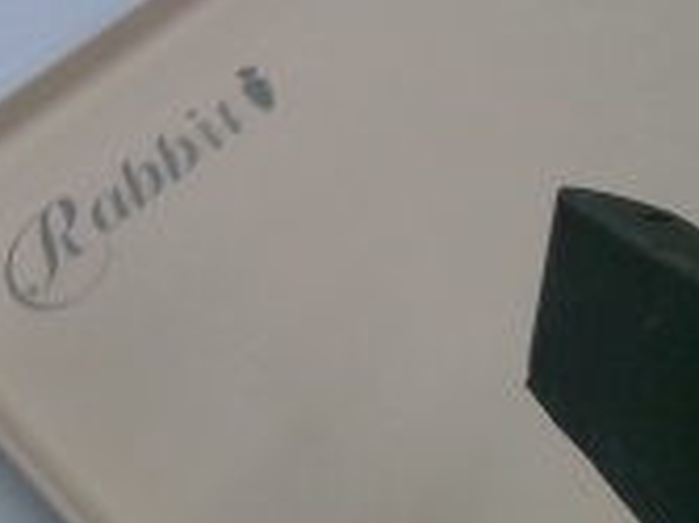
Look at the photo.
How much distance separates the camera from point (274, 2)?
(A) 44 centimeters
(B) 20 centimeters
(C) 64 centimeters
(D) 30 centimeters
D
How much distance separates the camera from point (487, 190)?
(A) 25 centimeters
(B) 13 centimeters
A
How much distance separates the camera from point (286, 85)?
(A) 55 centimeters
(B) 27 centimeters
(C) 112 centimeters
B
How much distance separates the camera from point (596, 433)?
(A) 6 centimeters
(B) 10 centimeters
B
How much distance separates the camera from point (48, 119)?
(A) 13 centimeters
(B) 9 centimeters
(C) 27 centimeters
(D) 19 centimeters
C
